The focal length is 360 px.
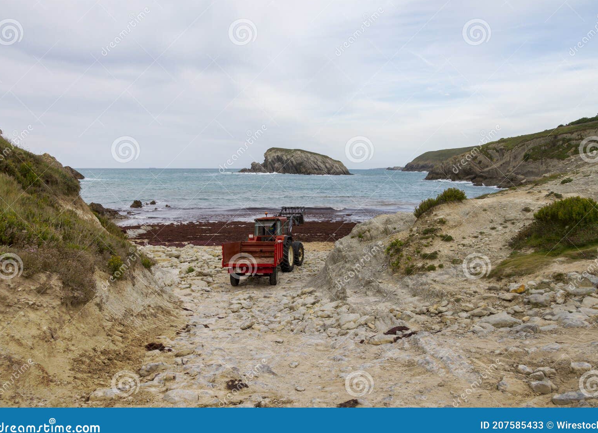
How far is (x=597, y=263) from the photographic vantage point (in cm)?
804

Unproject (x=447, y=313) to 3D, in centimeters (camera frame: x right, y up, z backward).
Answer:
(346, -226, -828)

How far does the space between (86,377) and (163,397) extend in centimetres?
155

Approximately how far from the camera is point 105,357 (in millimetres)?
6727

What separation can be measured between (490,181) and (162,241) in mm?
71716

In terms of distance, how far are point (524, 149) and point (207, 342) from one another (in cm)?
8008

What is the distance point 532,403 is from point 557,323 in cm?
280

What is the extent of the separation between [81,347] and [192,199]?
55.5m

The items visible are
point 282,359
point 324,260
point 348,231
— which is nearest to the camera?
point 282,359

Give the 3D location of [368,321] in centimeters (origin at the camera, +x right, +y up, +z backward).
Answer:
(178, -267, -906)

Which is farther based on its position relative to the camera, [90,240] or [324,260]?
[324,260]

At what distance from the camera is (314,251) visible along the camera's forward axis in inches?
909

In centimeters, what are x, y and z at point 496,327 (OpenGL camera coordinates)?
(401, -224, -719)

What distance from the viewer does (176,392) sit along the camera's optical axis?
5.52 meters

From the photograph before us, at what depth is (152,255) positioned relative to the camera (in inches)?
772

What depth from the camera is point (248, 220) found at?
1483 inches

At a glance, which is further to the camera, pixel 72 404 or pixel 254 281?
pixel 254 281

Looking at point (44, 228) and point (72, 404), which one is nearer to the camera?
point (72, 404)

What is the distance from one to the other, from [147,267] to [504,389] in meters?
10.2

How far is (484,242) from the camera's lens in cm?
1122

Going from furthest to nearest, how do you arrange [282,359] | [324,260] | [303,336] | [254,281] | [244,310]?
[324,260] → [254,281] → [244,310] → [303,336] → [282,359]

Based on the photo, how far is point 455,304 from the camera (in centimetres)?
855

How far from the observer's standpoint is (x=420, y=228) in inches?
504
